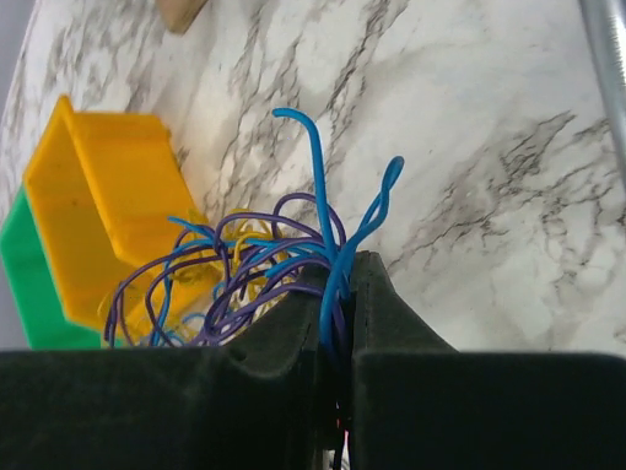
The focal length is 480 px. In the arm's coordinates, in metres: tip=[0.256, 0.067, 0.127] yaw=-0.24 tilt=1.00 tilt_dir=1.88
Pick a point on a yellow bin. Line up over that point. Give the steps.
Yellow bin: at (104, 185)
Where the gripper would land: (504, 227)
Gap right in the image ≈ -0.271 m
Gap up in the image ≈ 0.021 m
Image right, in the arm's axes = (cos(yaw), sin(yaw)) = (cos(-0.24), sin(-0.24)) = (0.971, -0.238)
Image up, in the arm's axes = (-sin(yaw), cos(yaw)) = (0.238, 0.971)
Move = gap right × image right + gap up × image up = -0.271 × (0.971, -0.238) + 0.021 × (0.238, 0.971) = (-0.258, 0.085) m
Goal = tip + move = (0.256, 0.067) + (-0.258, 0.085) = (-0.002, 0.152) m
Distance to move = √((-0.258)² + 0.085²) = 0.272 m
Lined up before the move (within 0.02 m)? 0.272 ≥ 0.02, so no
